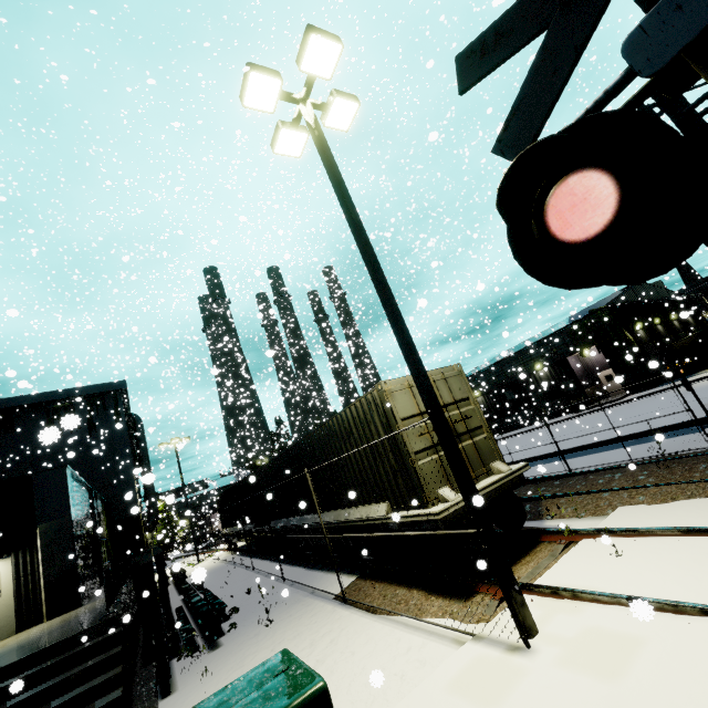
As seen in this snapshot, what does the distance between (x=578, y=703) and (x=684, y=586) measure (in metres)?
2.24

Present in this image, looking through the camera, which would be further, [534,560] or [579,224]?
[534,560]

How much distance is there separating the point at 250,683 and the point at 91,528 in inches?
826

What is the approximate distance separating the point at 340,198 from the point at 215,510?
7365 centimetres

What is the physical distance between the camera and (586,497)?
28.5 feet

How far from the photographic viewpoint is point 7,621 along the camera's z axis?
11664mm

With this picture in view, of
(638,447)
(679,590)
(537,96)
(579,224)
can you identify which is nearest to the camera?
(579,224)

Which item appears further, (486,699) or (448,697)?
(448,697)

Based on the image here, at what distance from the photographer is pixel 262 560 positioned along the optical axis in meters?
17.5

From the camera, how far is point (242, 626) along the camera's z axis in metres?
9.41

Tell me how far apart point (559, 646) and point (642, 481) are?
241 inches

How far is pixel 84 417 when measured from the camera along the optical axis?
28.4 metres

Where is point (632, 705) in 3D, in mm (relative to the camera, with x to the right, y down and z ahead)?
(2430, 3068, 3092)

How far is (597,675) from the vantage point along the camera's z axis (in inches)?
139

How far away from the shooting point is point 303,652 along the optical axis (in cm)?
670

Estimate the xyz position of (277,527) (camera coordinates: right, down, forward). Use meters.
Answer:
(-3.20, 7.21, 14.73)

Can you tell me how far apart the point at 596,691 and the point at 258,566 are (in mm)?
16266

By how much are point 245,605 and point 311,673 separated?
981 cm

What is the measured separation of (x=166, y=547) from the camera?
190 feet

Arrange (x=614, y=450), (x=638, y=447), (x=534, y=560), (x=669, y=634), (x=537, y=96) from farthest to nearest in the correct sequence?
(x=614, y=450), (x=638, y=447), (x=534, y=560), (x=669, y=634), (x=537, y=96)

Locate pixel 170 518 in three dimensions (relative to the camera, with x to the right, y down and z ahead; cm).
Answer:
(-3150, 2826, 6091)

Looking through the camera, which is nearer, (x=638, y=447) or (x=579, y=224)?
(x=579, y=224)

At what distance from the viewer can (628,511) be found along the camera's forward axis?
714 cm
